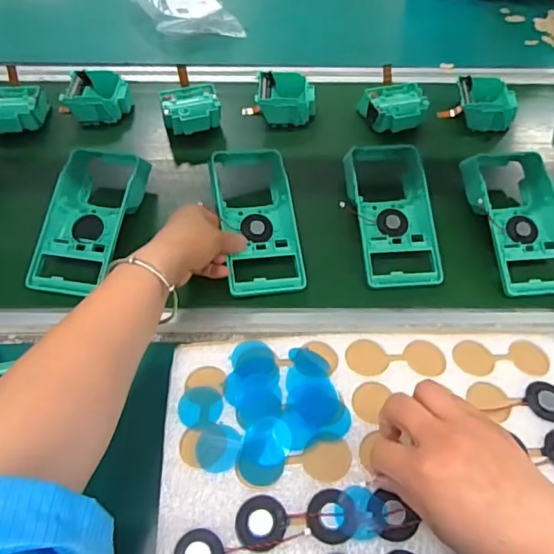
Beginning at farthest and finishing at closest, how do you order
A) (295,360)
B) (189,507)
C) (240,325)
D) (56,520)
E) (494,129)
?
(494,129) > (240,325) > (295,360) > (189,507) > (56,520)

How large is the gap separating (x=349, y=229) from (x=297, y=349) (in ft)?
0.744

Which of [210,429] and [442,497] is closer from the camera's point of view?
[442,497]

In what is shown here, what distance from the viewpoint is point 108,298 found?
368 mm

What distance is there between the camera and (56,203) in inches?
22.13

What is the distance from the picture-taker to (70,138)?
721 mm

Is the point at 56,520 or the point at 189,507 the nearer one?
the point at 56,520

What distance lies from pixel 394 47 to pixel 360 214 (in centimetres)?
59.5

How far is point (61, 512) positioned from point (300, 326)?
28.5 cm

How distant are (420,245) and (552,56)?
20.87 inches

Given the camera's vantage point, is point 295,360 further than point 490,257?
No

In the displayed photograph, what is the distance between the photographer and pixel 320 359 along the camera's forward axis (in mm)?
409

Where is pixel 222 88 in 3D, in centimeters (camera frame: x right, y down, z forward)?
(-7.6, -26.3, 70.9)

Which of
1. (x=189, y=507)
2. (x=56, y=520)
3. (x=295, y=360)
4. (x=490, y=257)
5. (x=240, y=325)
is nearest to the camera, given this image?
(x=56, y=520)

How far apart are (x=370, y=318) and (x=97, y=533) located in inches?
12.38

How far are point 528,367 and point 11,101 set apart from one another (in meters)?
0.687

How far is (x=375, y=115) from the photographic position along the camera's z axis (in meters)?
0.668

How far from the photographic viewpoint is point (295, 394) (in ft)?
1.279

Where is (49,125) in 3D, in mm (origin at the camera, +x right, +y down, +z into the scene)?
(-320, -213, 717)

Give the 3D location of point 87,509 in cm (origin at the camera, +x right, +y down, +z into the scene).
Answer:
(-10.3, 12.7, 27.4)

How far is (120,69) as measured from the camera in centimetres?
71.7

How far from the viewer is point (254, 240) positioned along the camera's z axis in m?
0.544

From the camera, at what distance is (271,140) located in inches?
27.45
